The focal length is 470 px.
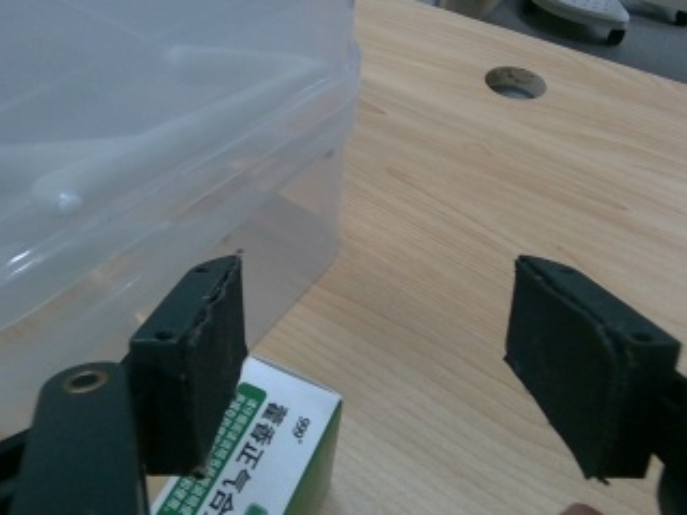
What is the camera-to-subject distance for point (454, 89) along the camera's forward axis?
378 mm

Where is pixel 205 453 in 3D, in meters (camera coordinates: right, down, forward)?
(-0.022, 0.031, 0.073)

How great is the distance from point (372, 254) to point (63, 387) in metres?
0.21

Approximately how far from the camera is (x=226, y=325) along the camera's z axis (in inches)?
3.42

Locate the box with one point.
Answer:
(97, 162)

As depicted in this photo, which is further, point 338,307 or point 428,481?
point 338,307

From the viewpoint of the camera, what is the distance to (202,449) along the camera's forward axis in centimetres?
7.3

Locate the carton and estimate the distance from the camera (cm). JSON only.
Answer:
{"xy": [252, 451], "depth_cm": 10.7}

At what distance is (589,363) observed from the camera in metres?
0.08

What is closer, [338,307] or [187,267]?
[187,267]

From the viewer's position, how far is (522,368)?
100mm

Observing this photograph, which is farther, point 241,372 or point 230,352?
point 241,372

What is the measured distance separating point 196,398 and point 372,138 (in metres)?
0.29

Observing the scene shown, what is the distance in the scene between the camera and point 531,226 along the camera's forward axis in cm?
28.4

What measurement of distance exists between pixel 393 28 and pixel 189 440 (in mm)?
447

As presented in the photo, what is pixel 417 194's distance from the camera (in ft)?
0.98

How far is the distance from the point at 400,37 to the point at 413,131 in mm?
141

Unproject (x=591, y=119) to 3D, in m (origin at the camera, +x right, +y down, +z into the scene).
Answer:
(0.189, -0.106, 0.357)

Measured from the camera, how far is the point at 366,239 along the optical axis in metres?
0.28
